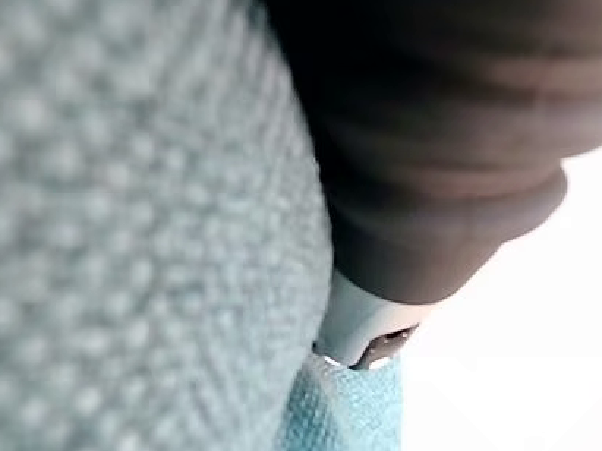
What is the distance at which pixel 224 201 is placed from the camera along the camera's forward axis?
50 millimetres

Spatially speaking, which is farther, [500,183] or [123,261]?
[500,183]

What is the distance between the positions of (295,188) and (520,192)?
3.3cm

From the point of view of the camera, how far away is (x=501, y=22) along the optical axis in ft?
0.158

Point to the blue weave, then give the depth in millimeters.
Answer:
[37,278], 36 millimeters

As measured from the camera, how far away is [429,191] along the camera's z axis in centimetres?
6.5

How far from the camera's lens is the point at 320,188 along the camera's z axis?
0.068m

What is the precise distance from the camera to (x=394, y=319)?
8.2 centimetres

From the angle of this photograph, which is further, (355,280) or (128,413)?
(355,280)

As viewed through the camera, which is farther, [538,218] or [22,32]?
[538,218]

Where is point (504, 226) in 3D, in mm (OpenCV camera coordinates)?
(30, 0, 71)

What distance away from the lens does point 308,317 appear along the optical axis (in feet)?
0.221

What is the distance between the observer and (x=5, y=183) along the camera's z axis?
34 millimetres

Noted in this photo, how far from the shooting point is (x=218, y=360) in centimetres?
5.1

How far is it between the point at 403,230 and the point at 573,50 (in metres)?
0.028

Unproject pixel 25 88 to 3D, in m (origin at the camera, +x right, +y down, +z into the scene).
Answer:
(-0.022, -0.011, 0.035)

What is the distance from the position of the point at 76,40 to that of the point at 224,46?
0.051 ft

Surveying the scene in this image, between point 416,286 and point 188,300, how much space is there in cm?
4.2
